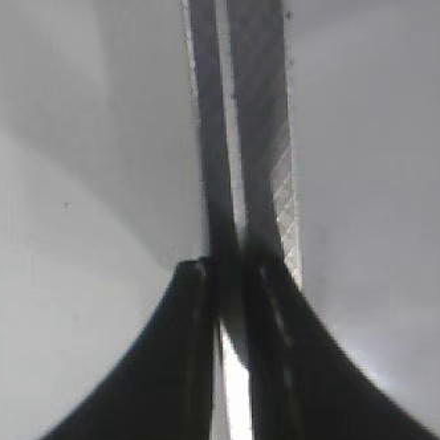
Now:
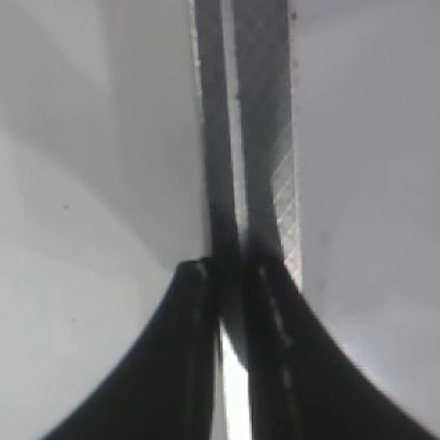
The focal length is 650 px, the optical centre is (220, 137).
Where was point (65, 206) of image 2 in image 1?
[64, 205]
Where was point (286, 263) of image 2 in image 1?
[286, 261]
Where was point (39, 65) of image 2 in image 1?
[38, 67]
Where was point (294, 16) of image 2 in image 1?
[289, 15]
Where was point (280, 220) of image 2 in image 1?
[279, 219]
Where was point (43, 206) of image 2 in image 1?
[42, 205]
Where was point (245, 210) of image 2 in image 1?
[244, 209]
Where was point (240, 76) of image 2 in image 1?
[237, 78]
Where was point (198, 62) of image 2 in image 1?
[193, 63]
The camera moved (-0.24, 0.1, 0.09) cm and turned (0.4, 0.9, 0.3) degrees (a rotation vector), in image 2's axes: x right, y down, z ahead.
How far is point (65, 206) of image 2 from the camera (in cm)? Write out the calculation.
Match in image 1: (64, 205)
Lens distortion: small
Without the rotation = (64, 205) rotated by (-0.4, -0.9, -0.3) degrees = (53, 211)
Disparity in x = 53 - 65 = -12 px
Pixels from centre = 53 - 220 = -167 px
Depth = (focal length · move right - pixels from centre · move ahead) / disparity = (650 · (-0.24) - (-167) · 0.09) / (-12) = (-156 - (-15.03)) / (-12) = -140.97 / (-12) = 11.7 cm
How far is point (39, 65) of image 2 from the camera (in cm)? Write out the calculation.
Match in image 1: (38, 67)
Lens distortion: small
Without the rotation = (38, 67) rotated by (-0.4, -0.9, -0.3) degrees = (27, 72)
Disparity in x = 27 - 39 = -12 px
Pixels from centre = 27 - 220 = -193 px
Depth = (focal length · move right - pixels from centre · move ahead) / disparity = (650 · (-0.24) - (-193) · 0.09) / (-12) = (-156 - (-17.37)) / (-12) = -138.63 / (-12) = 11.6 cm
